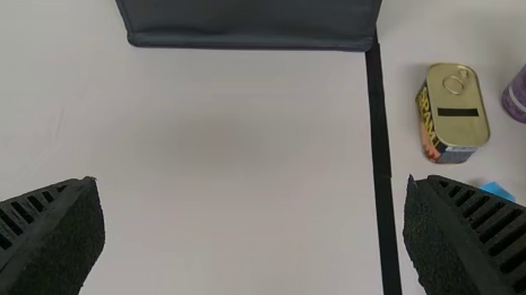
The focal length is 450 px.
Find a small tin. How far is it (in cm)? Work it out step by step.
Position in the image: (449, 102)
Edges: (446, 63), (459, 163)
Size in pixels = √((459 - 446)² + (163 - 63)²) = 101 px
Actual size ≈ 11.0 cm
Depth = focal length × actual size / size in pixels = 450 × 11.0 / 101 = 49.0 cm
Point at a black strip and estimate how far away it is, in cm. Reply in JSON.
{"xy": [377, 100], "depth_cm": 51.6}
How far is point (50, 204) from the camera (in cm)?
9.7
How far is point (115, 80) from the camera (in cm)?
52.0
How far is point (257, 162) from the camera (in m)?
0.479
